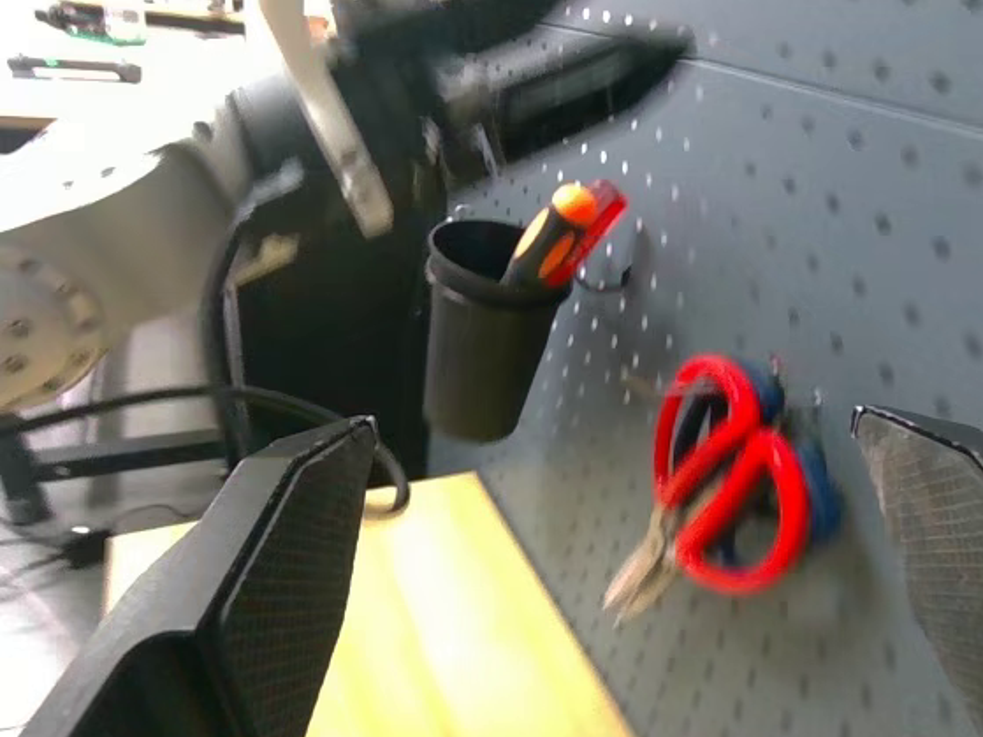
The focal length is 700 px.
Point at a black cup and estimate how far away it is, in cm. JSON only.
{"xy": [489, 328], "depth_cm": 37.1}
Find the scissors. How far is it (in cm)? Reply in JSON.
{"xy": [706, 477], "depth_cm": 28.5}
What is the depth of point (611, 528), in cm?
43.9
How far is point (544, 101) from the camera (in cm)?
22.7
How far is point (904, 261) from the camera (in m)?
0.24
